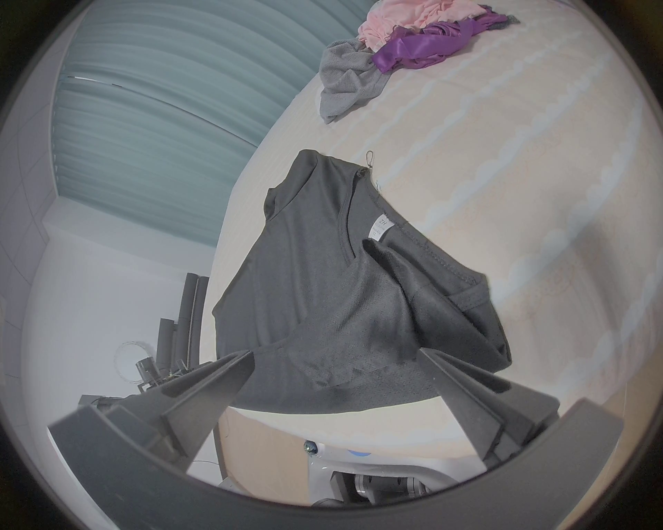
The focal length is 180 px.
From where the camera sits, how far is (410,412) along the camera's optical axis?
4.10 inches

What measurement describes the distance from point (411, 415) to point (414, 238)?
140 mm

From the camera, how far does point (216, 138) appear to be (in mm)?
1162

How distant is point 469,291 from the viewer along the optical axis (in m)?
0.096

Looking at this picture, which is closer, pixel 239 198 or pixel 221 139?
pixel 239 198

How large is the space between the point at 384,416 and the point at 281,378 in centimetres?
14.9

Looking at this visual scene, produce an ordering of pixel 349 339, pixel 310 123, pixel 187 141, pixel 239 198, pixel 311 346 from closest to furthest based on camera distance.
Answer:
pixel 349 339 < pixel 311 346 < pixel 310 123 < pixel 239 198 < pixel 187 141

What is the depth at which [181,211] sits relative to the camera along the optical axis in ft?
5.667

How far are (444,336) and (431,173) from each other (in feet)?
0.462

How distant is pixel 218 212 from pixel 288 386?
7.494 feet

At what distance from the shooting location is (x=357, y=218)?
0.636 ft

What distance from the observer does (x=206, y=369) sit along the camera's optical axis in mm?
60

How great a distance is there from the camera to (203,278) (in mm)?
2054

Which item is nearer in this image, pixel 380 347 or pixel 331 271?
pixel 380 347

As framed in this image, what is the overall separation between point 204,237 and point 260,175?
7.254ft

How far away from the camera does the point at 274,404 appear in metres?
0.211

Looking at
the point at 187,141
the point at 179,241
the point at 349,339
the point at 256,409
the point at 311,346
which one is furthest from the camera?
the point at 179,241

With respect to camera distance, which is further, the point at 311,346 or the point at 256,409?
the point at 256,409

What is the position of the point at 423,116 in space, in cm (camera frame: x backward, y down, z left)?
(-15.9, -17.6, -10.9)

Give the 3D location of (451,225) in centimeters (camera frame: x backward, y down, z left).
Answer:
(-12.4, -3.1, -9.5)

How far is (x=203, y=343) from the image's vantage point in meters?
0.672

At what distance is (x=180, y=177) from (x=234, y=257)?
67.38 inches

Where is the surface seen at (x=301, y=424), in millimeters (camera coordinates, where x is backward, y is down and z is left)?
(-174, 197, 38)
